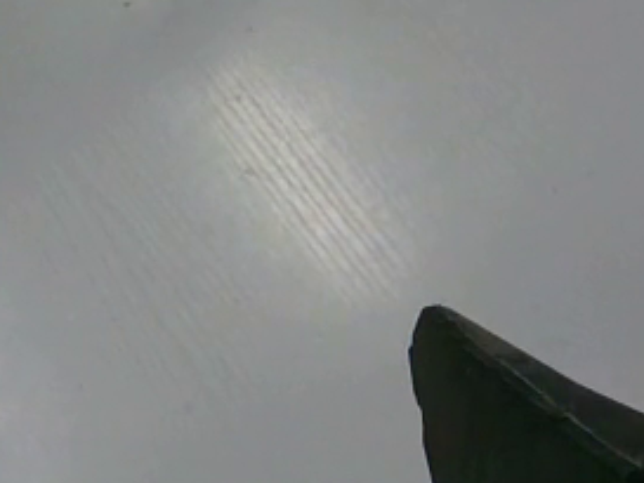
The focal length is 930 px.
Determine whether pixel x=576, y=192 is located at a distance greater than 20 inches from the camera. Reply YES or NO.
NO

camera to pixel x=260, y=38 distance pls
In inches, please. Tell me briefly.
17.3 inches.

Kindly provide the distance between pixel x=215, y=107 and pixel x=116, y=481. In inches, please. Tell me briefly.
Roughly 7.0 inches in a straight line.

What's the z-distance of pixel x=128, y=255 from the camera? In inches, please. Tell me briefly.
16.9 inches, roughly.

